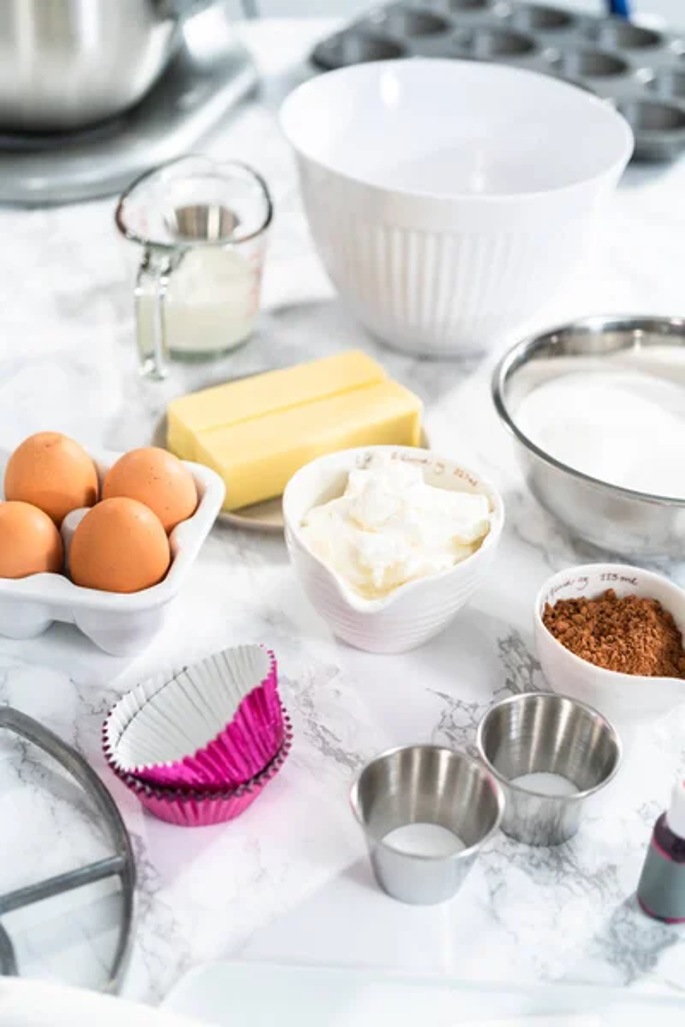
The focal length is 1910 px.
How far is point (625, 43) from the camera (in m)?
1.295
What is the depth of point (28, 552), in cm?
79.0
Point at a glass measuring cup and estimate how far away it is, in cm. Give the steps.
Location: (196, 257)
Opposite edges: (163, 377), (206, 158)
Size in pixels = sqrt((206 - 163)^2 + (377 - 158)^2) = 223 px
Real size: about 11.8 cm
Depth = focal length * real size / size in pixels = 1910 * 11.8 / 223 = 101.1 cm
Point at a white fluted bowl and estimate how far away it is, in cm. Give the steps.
Location: (449, 192)
Opposite edges: (305, 195), (613, 185)
Size in pixels = sqrt((613 - 305)^2 + (195 - 185)^2) = 308 px
Real size: about 16.2 cm
Depth = focal length * real size / size in pixels = 1910 * 16.2 / 308 = 100.5 cm
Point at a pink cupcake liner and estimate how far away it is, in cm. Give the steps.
Location: (202, 801)
Opposite edges: (144, 807), (278, 772)
Size in pixels = sqrt((278 - 144)^2 + (807 - 772)^2) = 138 px
Real size: about 5.3 cm
Depth = focal length * real size / size in pixels = 1910 * 5.3 / 138 = 73.4 cm
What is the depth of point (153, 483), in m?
0.813
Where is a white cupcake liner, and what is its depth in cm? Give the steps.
Location: (201, 723)
Opposite edges: (107, 755), (278, 695)
Size in pixels = sqrt((278 - 107)^2 + (755 - 695)^2) = 181 px
Real size: about 7.2 cm
Depth = focal length * real size / size in pixels = 1910 * 7.2 / 181 = 76.0 cm
